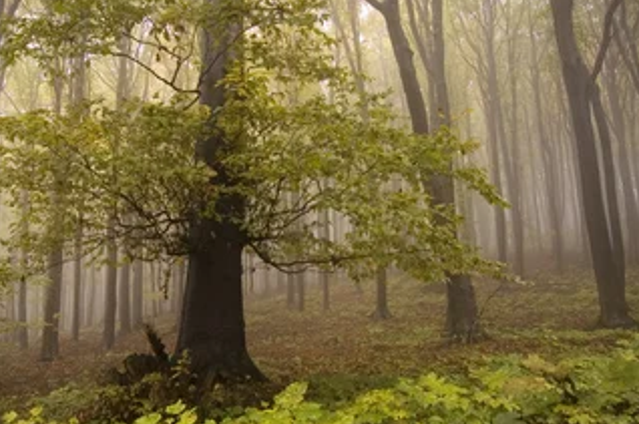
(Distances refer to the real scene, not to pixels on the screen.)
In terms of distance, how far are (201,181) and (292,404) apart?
2537 mm

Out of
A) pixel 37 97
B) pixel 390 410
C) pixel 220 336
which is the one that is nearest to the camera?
pixel 390 410

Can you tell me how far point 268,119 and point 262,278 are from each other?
28.2m

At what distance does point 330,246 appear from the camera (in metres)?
6.07

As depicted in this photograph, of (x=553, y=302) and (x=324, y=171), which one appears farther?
(x=553, y=302)

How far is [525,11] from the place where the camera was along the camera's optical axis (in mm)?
23965

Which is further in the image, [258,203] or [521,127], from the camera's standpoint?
[521,127]

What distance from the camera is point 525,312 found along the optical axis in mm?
13232

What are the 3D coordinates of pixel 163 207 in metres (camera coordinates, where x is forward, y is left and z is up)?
(5.63, 1.90, 0.02)

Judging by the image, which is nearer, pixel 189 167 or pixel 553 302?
pixel 189 167

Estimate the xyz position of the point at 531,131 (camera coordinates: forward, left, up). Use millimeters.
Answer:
(35997, -14216, 5181)

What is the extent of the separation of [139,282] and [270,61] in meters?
14.5

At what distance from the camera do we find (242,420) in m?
4.24

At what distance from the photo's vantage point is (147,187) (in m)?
5.22

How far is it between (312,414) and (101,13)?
14.5 feet

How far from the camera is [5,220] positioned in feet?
102

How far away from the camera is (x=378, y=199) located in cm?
542

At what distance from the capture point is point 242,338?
6384 millimetres

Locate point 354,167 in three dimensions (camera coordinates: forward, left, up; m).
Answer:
(5.62, -0.35, 0.46)

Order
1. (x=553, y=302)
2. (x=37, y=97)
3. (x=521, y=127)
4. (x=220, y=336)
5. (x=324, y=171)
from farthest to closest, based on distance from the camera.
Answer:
(x=521, y=127), (x=37, y=97), (x=553, y=302), (x=220, y=336), (x=324, y=171)

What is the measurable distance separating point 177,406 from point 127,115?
125 inches

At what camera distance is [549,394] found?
4.68 meters

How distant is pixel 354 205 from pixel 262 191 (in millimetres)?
1198
